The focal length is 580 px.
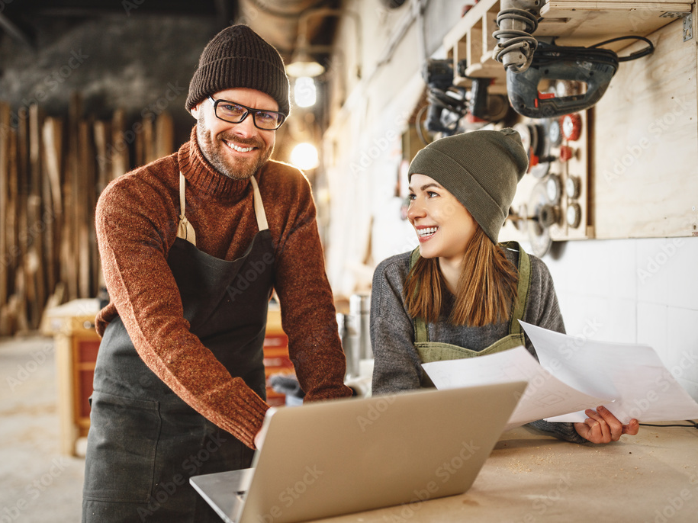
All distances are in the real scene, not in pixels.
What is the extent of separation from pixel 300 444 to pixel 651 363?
65 centimetres

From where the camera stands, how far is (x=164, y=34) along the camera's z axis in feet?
26.6

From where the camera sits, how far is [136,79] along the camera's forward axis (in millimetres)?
8093

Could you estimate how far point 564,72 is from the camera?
1.70 m

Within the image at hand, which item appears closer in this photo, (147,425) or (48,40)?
(147,425)

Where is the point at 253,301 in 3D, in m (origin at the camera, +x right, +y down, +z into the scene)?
(-0.26, 0.11, 1.56)

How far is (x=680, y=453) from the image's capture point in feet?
4.00

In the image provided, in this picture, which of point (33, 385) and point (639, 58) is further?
point (33, 385)

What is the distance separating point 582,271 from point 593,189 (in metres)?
0.29

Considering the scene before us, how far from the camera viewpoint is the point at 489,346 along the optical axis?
142 cm

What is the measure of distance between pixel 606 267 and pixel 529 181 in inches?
24.7

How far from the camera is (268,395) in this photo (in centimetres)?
397

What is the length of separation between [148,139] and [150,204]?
6.87m

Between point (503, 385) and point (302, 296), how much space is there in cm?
76

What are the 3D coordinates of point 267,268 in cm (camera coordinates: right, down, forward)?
(-22, 2, 155)

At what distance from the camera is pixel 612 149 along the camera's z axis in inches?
72.0

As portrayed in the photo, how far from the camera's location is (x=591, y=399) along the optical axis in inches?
44.8

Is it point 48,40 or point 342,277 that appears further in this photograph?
point 48,40

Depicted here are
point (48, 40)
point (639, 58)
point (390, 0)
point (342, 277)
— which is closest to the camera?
point (639, 58)

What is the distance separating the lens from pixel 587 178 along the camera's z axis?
1.95m

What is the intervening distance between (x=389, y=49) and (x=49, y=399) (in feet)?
12.9

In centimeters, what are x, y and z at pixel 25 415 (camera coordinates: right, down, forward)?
(-245, 117, 440)

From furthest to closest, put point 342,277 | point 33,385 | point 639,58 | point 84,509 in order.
point 342,277 > point 33,385 > point 639,58 > point 84,509
